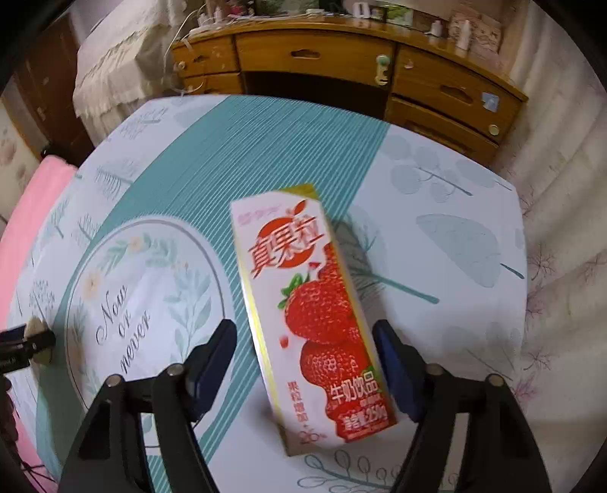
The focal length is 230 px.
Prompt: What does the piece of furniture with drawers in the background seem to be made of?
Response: Brown wood

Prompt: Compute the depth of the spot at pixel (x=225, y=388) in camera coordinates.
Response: The depth is 12.2 cm.

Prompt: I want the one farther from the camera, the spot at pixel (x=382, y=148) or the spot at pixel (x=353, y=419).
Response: Farther: the spot at pixel (x=382, y=148)

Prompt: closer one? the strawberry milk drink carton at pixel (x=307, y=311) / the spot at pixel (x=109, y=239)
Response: The strawberry milk drink carton at pixel (x=307, y=311) is the nearer one.

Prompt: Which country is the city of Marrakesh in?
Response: Morocco

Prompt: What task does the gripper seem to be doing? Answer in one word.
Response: Grasping

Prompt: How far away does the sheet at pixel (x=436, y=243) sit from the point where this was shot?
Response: I'd say 15.6 cm.

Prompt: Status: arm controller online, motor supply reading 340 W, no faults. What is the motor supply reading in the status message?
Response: The motor supply reading is 340 W.

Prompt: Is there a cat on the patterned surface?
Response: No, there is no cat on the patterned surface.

